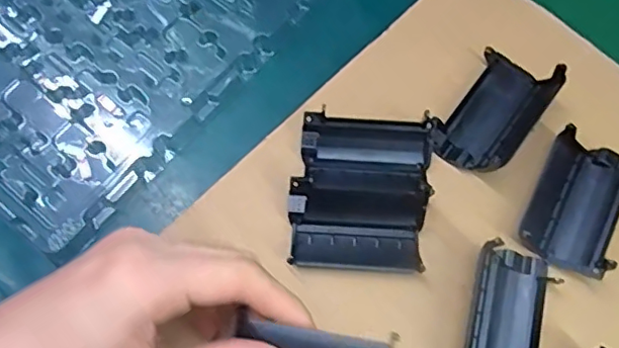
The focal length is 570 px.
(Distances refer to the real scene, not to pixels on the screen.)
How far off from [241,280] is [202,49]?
7.26 inches

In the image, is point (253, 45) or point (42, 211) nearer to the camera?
point (42, 211)

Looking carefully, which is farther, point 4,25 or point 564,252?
point 4,25

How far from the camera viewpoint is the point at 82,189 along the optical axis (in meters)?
0.322

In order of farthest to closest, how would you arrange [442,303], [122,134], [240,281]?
[122,134] > [442,303] > [240,281]

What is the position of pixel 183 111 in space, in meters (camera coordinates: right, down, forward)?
(-0.073, -0.036, 0.332)

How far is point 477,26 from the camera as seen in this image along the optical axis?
1.127 feet

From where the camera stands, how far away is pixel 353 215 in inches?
12.15

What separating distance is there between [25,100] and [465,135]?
10.28 inches

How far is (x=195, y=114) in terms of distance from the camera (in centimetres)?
33.7

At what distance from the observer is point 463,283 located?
11.91 inches

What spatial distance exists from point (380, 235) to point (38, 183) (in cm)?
19.6

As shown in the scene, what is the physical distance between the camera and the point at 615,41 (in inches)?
47.30

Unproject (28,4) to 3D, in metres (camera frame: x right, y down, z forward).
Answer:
(-0.177, -0.107, 0.360)

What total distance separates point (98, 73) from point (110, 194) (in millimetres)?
82

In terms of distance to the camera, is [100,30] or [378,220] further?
[100,30]

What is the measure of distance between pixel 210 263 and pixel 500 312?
160mm

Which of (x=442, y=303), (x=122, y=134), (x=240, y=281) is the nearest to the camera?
(x=240, y=281)

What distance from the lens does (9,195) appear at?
0.321m

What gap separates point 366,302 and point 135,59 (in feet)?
0.669

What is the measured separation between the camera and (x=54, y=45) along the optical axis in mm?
353

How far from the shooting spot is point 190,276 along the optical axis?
8.46 inches

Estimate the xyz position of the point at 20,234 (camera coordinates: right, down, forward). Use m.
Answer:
(-0.161, 0.033, 0.314)
